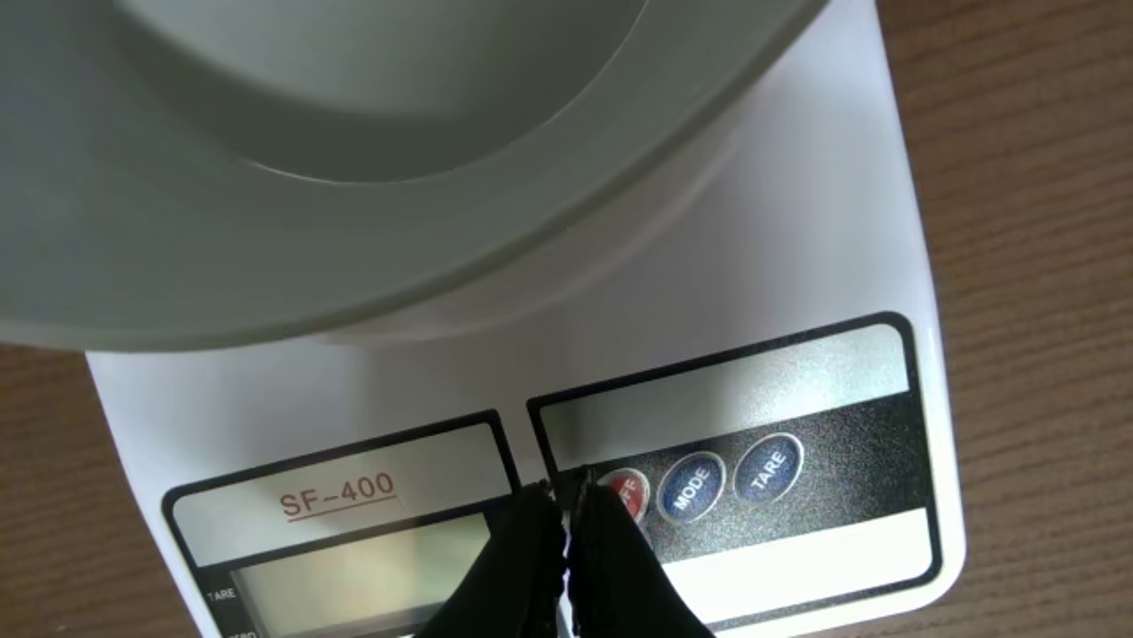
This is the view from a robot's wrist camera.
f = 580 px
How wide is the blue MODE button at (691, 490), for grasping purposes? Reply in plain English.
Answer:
The physical width of the blue MODE button at (691, 490) comes out to 0.015 metres.
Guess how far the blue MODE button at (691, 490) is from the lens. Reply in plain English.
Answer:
The blue MODE button at (691, 490) lies at roughly 0.107 metres from the camera.
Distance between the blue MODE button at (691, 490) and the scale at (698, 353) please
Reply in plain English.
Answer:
From the blue MODE button at (691, 490) to the scale at (698, 353) it is 0.026 metres.
